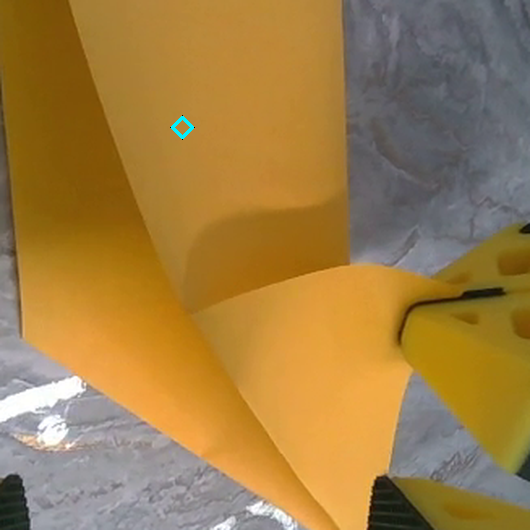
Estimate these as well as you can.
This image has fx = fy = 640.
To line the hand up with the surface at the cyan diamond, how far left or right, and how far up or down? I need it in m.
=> 0.004 to the left, then 0.040 up
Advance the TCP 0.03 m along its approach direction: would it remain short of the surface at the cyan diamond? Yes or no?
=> yes
